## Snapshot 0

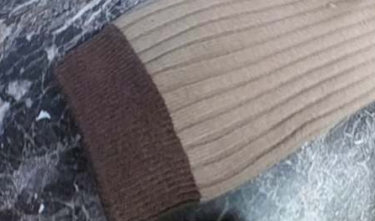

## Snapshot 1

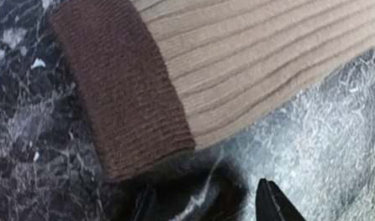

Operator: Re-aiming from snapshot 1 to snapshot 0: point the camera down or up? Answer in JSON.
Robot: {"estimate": "up"}
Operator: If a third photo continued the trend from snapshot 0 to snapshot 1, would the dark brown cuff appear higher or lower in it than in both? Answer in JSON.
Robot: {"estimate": "higher"}
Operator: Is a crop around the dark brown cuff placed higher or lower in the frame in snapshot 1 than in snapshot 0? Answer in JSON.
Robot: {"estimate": "higher"}
